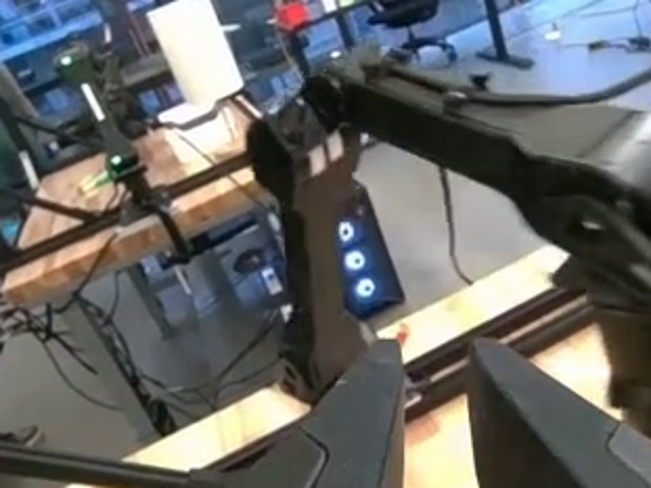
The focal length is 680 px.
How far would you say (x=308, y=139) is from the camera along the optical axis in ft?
1.53

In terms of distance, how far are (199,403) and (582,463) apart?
212.9 centimetres

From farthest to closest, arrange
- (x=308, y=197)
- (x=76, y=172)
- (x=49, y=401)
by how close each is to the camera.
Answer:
(x=49, y=401), (x=76, y=172), (x=308, y=197)

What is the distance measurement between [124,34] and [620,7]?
11.196ft

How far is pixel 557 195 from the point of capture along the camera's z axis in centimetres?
31.8

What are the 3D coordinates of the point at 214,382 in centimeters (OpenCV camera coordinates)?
(-35.9, 45.4, 226.5)

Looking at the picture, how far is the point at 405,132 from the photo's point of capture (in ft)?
1.33

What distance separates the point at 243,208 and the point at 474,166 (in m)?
1.34

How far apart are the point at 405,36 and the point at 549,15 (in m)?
1.16

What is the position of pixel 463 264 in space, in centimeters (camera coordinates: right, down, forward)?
(54.9, 8.2, 265.9)

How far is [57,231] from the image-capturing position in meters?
1.81

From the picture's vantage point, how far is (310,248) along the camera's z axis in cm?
54.9

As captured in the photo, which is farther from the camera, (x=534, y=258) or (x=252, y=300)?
(x=252, y=300)

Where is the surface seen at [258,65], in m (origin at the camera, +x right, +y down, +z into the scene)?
(-0.382, -1.040, 4.057)

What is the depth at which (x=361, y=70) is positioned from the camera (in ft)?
1.44

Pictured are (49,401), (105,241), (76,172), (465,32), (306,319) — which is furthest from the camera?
(465,32)

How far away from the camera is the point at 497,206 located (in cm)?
299.7

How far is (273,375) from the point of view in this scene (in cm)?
216.9

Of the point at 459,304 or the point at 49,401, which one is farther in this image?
the point at 49,401

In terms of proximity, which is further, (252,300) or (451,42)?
(451,42)

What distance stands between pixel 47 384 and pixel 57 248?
1328mm

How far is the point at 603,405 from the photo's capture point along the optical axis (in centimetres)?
65.5

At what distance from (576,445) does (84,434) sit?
2580mm
